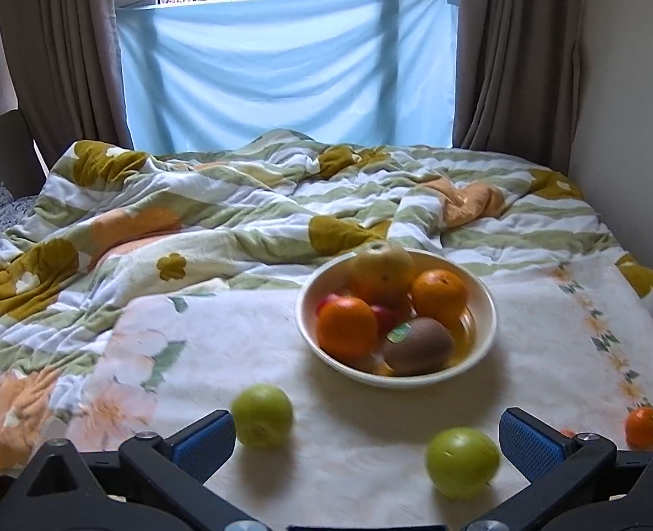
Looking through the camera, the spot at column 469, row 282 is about 41.8 centimeters away.
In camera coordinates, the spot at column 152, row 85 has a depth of 142.8 centimeters.
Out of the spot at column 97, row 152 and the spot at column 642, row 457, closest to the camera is the spot at column 642, row 457.
